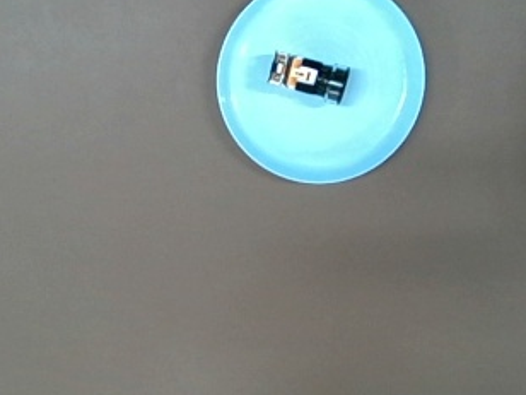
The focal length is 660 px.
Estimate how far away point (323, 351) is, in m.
0.654
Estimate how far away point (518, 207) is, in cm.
62.3
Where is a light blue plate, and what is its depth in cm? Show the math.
Pixel: (327, 17)
Opposite edges: (217, 79), (424, 79)
Span in pixels = 424 - 217 = 207 px
Actual span ≈ 18.6 cm
Distance from the camera = focal length * actual span / span in pixels = 660 * 18.6 / 207 = 59.3 cm
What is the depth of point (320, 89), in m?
0.581
